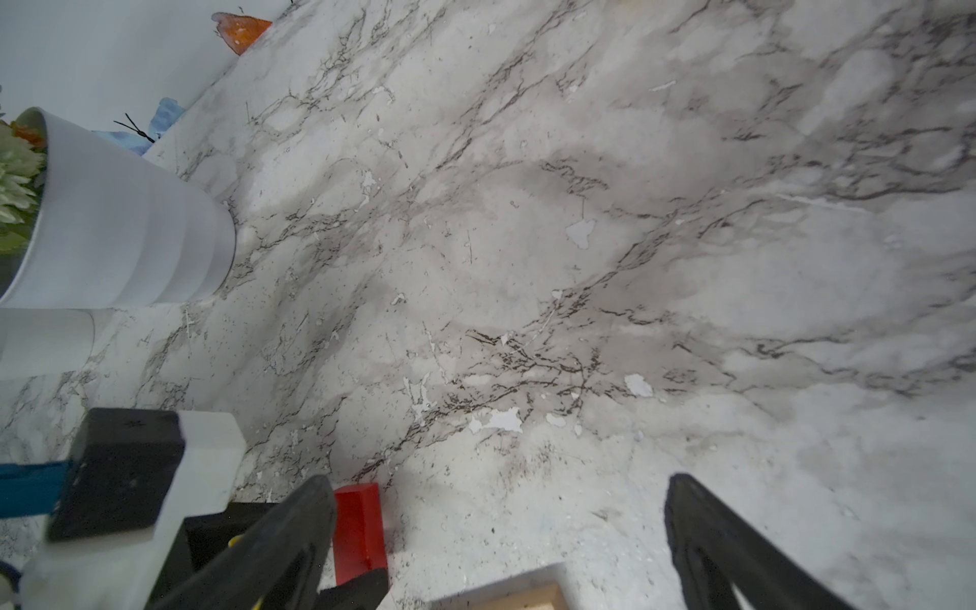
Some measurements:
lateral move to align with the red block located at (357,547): Left: 79 millimeters
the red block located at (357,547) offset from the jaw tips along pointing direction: 56 millimeters
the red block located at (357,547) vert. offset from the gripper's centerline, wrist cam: Down: 122 millimeters
